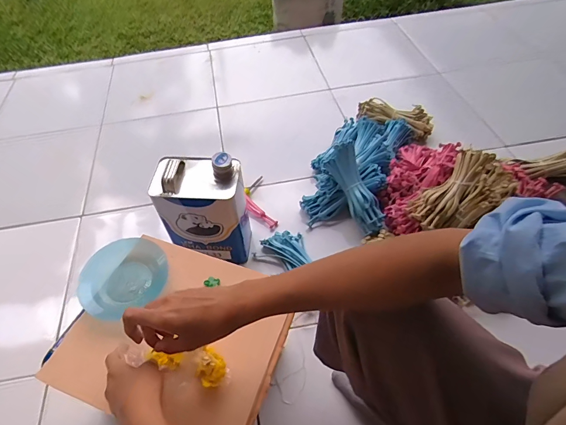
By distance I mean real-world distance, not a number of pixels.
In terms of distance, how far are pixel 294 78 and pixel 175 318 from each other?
1334 mm

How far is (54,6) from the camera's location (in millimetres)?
2094

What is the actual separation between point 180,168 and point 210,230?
0.137m

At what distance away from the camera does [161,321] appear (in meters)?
0.349

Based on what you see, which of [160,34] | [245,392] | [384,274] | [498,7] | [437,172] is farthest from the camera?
[160,34]

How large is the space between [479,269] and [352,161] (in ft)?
1.952

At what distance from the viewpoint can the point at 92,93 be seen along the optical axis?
4.673 ft

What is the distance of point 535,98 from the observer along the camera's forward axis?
1309 mm

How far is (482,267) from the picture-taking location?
276 mm

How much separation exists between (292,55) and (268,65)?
106 millimetres

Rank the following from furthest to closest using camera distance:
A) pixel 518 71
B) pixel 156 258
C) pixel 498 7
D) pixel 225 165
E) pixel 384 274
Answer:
pixel 498 7, pixel 518 71, pixel 225 165, pixel 156 258, pixel 384 274

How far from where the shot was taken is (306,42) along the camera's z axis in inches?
55.39

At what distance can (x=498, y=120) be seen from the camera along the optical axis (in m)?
1.386

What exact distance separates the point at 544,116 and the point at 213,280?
4.746ft

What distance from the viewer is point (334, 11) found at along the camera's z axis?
1.683 m

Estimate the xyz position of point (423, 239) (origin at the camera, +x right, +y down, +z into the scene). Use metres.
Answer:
(0.127, 0.024, 0.330)

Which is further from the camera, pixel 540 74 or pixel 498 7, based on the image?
pixel 498 7

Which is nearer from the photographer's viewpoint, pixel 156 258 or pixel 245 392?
pixel 245 392

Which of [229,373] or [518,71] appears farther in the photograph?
[518,71]

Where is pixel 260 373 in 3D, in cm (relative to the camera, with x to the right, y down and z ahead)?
(-2.9, 19.8, 43.3)

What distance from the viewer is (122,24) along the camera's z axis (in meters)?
2.007

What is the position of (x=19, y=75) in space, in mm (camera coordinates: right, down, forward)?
(-1018, -530, 1295)

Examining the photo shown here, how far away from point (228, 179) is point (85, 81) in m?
1.113
